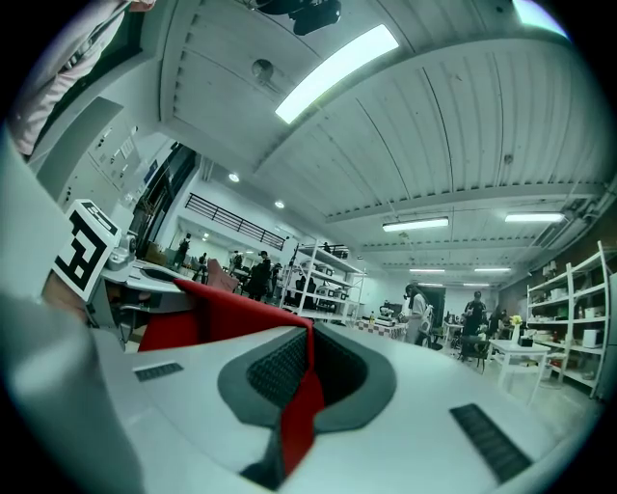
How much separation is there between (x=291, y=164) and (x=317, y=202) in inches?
42.54

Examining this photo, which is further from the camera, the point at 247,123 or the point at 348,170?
the point at 348,170

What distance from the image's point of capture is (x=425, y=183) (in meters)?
1.776

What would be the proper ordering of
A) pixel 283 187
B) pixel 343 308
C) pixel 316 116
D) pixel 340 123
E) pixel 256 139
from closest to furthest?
pixel 316 116 < pixel 340 123 < pixel 256 139 < pixel 283 187 < pixel 343 308

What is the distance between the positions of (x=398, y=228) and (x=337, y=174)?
1.541m

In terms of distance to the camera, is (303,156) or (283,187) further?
(283,187)

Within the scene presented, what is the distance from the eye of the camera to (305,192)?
2.879 metres

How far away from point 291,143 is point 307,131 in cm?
28.1

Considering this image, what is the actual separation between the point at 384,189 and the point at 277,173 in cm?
193.4

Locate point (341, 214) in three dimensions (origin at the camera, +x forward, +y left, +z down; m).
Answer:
(3.293, -0.740, -0.821)

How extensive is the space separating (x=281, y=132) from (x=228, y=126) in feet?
2.759

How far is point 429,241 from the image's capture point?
3.310m

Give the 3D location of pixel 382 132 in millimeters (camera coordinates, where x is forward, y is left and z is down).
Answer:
(1337, -855, -1390)

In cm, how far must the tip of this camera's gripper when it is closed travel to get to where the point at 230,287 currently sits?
346.3

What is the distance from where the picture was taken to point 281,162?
2202 millimetres

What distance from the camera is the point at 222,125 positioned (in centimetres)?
156.8

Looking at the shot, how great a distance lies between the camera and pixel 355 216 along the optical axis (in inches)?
118.22

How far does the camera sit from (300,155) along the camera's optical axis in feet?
6.544

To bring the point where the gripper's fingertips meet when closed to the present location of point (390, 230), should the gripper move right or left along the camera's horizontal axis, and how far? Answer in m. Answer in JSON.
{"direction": "right", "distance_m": 1.624}

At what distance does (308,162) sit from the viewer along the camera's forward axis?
2.096 metres

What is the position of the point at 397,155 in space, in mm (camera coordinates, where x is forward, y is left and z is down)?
(1557, -1164, -1251)

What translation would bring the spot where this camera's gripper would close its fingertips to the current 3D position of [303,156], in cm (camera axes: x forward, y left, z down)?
(190.3, 10.0, -148.9)

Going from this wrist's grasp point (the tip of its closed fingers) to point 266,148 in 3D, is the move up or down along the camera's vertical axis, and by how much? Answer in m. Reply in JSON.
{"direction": "up", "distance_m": 1.640}

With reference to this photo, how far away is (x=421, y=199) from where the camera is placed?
2031 mm

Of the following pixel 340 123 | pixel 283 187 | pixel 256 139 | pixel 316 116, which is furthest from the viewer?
pixel 283 187

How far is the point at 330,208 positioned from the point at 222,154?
2.444 m

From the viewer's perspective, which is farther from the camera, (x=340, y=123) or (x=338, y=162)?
(x=338, y=162)
